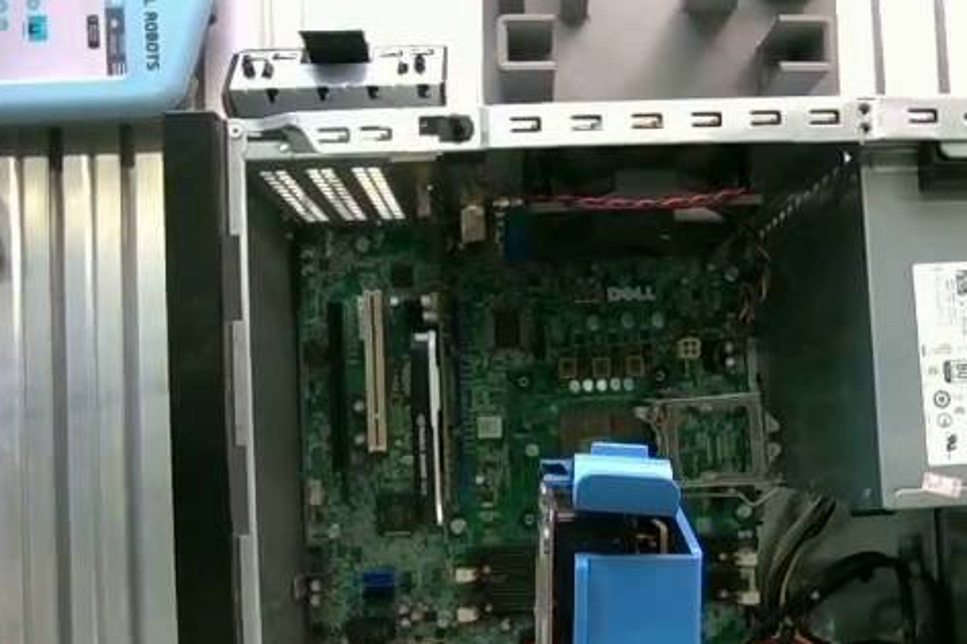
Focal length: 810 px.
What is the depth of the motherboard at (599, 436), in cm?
42.9
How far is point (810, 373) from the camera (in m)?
0.38
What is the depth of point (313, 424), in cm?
43.4
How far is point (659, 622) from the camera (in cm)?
12.7
